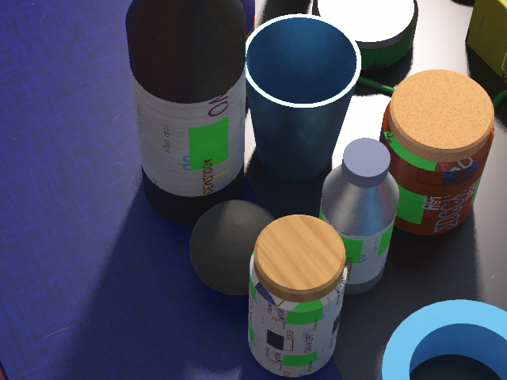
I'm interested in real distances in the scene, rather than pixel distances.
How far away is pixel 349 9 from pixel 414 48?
6.6 centimetres

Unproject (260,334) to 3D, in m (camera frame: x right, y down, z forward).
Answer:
(0.004, 0.095, 0.797)

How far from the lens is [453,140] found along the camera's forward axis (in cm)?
81.1

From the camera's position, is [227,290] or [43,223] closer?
[227,290]

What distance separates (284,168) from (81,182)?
0.154 metres

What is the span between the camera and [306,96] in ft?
3.043

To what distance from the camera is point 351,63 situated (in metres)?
0.862

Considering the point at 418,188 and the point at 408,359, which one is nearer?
the point at 408,359

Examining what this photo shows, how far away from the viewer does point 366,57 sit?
96.2 cm

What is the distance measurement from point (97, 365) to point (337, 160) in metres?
0.243

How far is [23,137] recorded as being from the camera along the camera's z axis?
37.04 inches

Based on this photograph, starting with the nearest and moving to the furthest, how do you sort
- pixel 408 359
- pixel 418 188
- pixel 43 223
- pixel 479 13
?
1. pixel 408 359
2. pixel 418 188
3. pixel 43 223
4. pixel 479 13

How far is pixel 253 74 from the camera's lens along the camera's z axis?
88.0cm

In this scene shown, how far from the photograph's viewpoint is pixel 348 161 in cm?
76.8

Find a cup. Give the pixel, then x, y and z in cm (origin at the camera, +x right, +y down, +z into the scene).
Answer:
(299, 76), at (3.5, -8.5, 91.3)

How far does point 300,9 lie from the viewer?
1015 mm

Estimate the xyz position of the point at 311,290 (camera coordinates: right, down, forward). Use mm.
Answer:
(35, 61, 733)

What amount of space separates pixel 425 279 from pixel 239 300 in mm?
135

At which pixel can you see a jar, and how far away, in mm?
(436, 148), 807 mm
